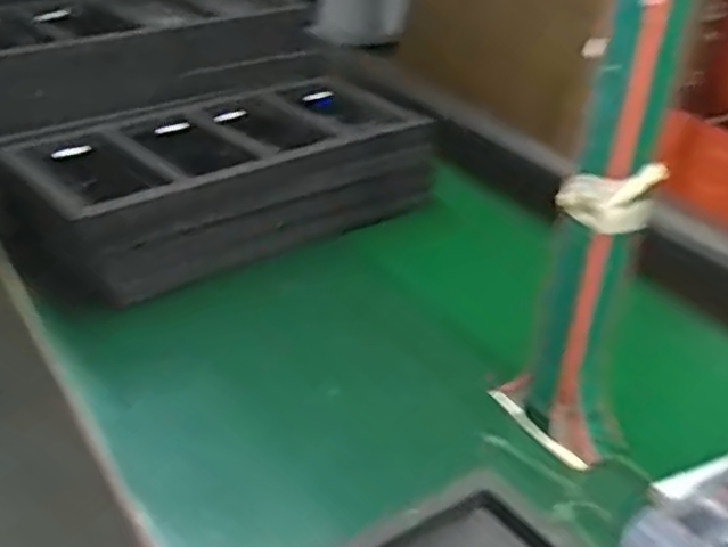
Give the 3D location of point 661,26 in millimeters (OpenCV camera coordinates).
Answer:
(200, -166, 562)

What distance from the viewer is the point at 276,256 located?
1.005 m

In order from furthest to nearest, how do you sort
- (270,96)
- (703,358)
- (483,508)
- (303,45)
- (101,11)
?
(303,45) → (101,11) → (270,96) → (703,358) → (483,508)

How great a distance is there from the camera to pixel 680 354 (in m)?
0.947

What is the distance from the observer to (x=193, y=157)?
104.5 cm

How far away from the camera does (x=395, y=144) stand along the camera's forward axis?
1093 mm

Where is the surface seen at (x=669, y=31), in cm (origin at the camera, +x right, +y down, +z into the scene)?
(21.0, -16.6, 57.5)

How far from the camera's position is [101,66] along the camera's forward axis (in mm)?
1046

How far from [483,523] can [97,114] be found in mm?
760

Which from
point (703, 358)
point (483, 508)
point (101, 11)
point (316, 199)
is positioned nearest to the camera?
point (483, 508)

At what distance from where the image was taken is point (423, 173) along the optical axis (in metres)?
1.134

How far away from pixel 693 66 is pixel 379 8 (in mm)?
823

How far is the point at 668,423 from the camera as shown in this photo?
963 mm

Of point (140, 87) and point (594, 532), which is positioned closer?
point (594, 532)

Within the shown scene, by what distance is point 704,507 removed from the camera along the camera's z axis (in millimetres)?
615

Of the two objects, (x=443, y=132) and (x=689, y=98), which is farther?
(x=689, y=98)

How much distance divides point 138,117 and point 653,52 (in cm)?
71.8

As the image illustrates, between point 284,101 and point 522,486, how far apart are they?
0.678 meters

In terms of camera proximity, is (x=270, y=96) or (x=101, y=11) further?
(x=101, y=11)

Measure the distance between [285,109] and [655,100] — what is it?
654 mm

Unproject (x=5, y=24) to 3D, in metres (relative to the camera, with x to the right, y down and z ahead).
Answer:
(-0.536, -0.372, 1.234)

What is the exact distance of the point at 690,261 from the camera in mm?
911

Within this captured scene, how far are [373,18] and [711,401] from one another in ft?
4.097
